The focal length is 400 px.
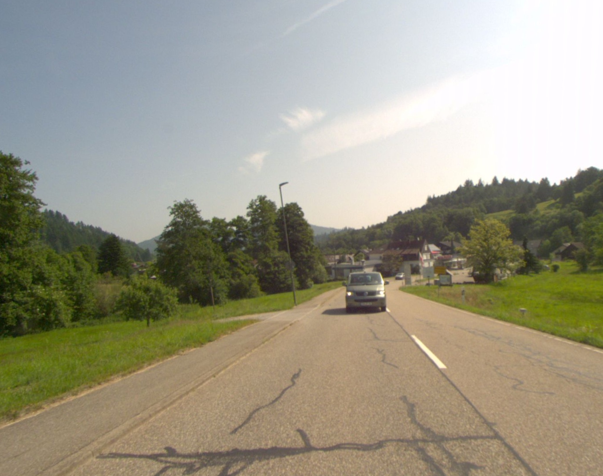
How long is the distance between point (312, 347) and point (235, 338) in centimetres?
312

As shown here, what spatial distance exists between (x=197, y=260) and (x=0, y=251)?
2618 cm

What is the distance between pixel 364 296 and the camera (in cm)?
1792

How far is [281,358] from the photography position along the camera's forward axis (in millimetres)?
8834

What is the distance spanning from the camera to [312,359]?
8.50 meters

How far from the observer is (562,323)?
26.6 metres

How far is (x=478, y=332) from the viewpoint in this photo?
38.7ft

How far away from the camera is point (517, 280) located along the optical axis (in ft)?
219

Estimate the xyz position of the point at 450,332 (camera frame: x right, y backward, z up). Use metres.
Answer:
(4.78, -12.01, -2.96)

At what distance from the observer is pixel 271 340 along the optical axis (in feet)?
36.5

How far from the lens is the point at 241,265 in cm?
7985

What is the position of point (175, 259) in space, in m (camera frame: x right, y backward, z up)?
(-18.94, -67.38, -3.66)

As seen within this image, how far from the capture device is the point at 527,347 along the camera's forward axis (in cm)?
901

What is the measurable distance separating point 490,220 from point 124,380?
2562 inches

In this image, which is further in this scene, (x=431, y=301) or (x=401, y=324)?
(x=431, y=301)

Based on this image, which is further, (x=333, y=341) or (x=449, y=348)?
(x=333, y=341)

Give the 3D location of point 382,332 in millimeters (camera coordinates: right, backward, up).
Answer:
(2585, -12006, -2935)

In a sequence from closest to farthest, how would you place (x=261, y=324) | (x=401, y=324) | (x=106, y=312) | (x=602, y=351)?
(x=602, y=351) → (x=401, y=324) → (x=261, y=324) → (x=106, y=312)

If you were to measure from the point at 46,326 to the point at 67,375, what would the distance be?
45863mm

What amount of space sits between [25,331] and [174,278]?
78.9ft

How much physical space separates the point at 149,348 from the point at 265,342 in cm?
275

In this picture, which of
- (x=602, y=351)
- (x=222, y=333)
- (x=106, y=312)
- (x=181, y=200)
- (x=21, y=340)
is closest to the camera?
(x=602, y=351)

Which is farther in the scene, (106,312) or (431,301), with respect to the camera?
(106,312)
